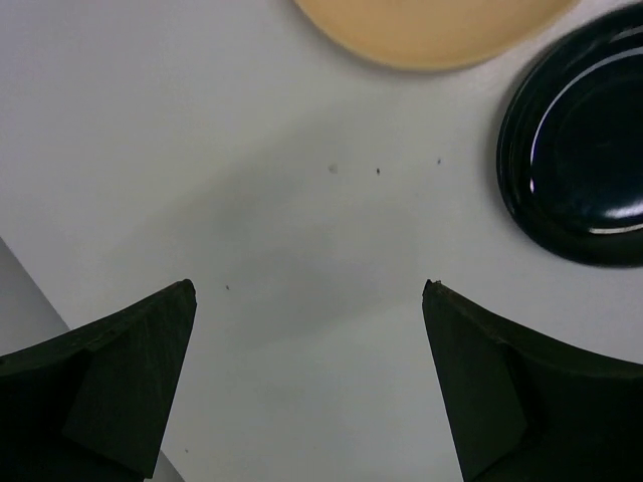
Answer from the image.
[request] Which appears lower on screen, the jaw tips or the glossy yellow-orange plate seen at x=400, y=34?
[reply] the jaw tips
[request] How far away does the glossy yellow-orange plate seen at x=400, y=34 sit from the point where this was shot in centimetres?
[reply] 23.5
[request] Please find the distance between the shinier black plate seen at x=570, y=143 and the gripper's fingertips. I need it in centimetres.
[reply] 19.6
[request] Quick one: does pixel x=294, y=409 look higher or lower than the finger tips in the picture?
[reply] lower
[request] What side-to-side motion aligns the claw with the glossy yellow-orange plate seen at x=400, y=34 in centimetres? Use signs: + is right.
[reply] 5.3
